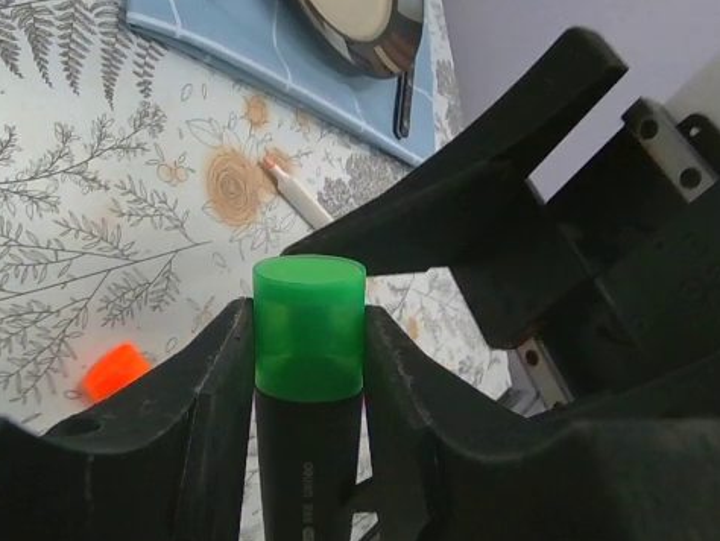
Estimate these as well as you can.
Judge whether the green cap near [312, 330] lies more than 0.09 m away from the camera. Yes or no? Yes
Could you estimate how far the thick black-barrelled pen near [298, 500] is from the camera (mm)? Around 155 mm
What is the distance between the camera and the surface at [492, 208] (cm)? Around 21.0 cm
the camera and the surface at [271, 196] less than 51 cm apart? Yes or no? Yes
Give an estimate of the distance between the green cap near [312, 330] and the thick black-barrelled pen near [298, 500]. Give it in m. Around 0.052 m
